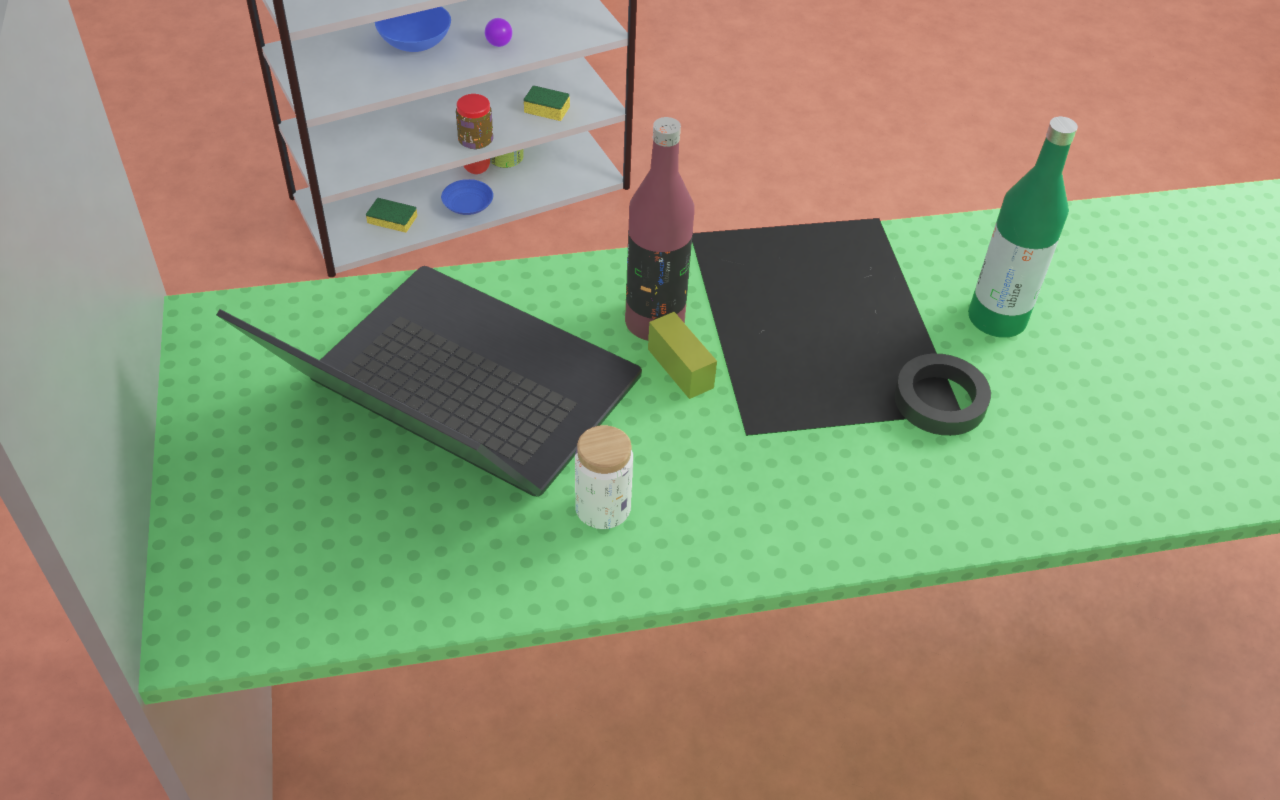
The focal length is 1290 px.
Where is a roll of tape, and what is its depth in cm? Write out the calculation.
Location: (932, 415)
Edge pixels: (898, 379), (986, 409)
Span in the image = √((986 − 898)² + (409 − 379)²) = 93 px
Real span ≈ 10.8 cm
Distance = focal length × real span / span in the image = 1290 × 10.8 / 93 = 149.8 cm
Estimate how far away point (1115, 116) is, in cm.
322.2
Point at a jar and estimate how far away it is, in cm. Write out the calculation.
Location: (603, 477)
Edge pixels: (575, 477), (631, 477)
Span in the image = 631 − 575 = 56 px
Real span ≈ 5.9 cm
Distance = focal length × real span / span in the image = 1290 × 5.9 / 56 = 135.9 cm
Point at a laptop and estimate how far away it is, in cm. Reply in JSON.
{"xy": [470, 377], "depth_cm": 154.4}
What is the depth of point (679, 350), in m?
1.536
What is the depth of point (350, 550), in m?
1.390
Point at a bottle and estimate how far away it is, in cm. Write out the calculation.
Location: (1024, 239)
Edge pixels: (998, 216), (1059, 236)
Span in the image = √((1059 − 998)² + (236 − 216)²) = 64 px
Real span ≈ 7.4 cm
Distance = focal length × real span / span in the image = 1290 × 7.4 / 64 = 149.2 cm
